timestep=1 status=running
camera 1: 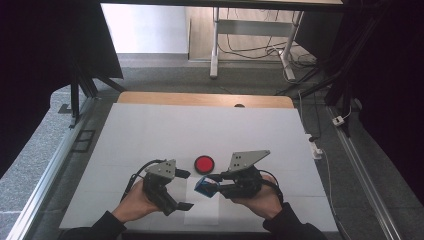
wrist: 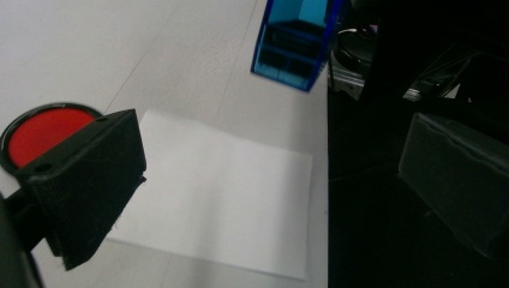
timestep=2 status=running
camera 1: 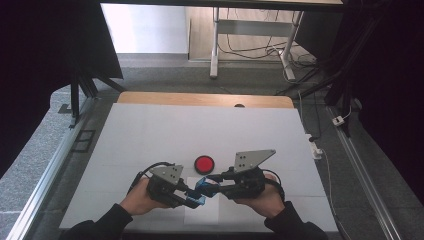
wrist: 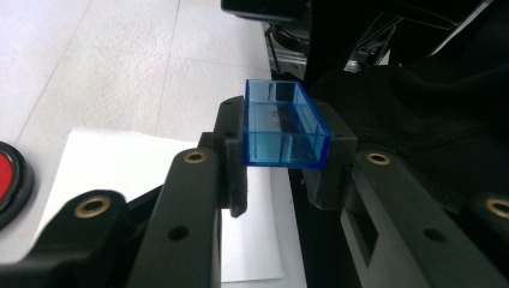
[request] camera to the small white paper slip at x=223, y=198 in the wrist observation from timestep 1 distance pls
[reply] Its depth is about 19.8 cm.
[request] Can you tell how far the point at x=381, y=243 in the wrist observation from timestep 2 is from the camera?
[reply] The camera is 6.1 cm from the point at x=381, y=243 in the wrist observation from timestep 2.
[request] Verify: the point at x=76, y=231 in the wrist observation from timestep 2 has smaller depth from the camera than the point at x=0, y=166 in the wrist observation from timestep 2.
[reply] Yes
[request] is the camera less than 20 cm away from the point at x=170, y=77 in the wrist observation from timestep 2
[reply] No
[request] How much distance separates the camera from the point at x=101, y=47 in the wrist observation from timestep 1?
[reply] Estimated at 26.1 cm.
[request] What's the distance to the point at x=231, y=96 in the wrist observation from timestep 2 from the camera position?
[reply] The depth is 25.3 cm.
